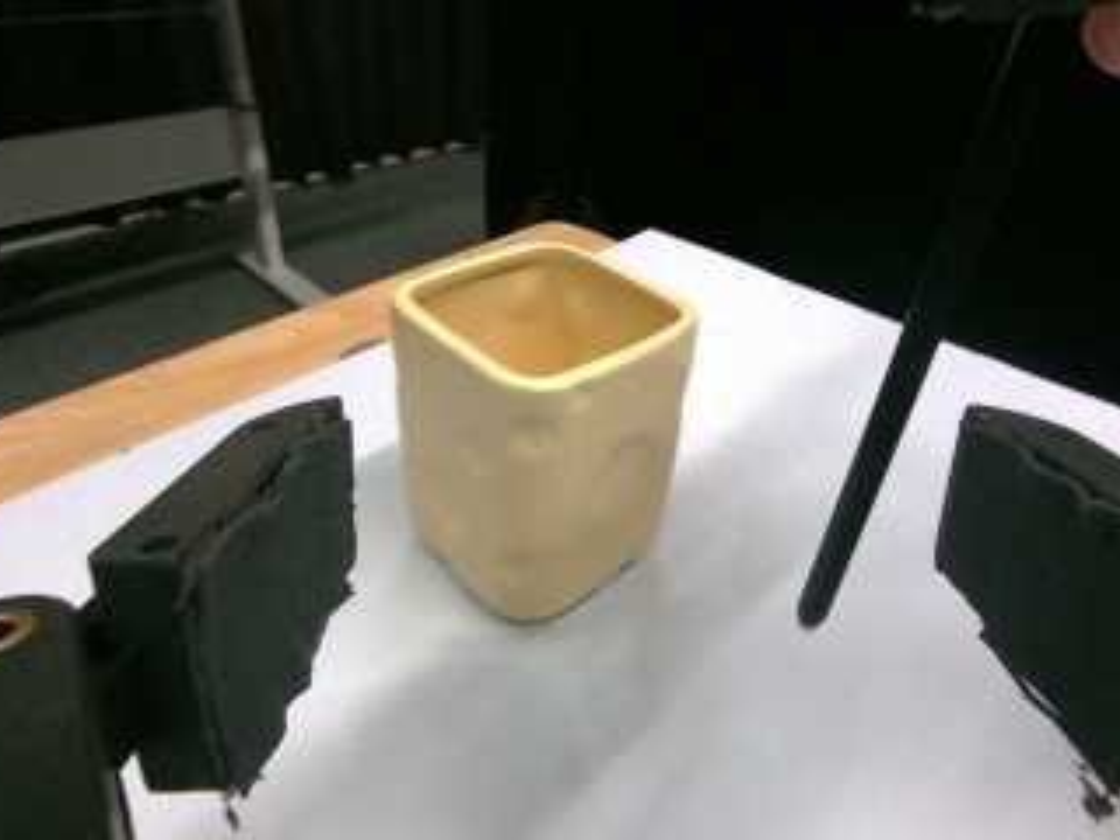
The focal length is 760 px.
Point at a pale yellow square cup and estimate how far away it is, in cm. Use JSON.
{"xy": [544, 449], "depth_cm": 22.6}
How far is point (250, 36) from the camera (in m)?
1.938
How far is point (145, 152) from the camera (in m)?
1.486
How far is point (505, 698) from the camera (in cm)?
25.7
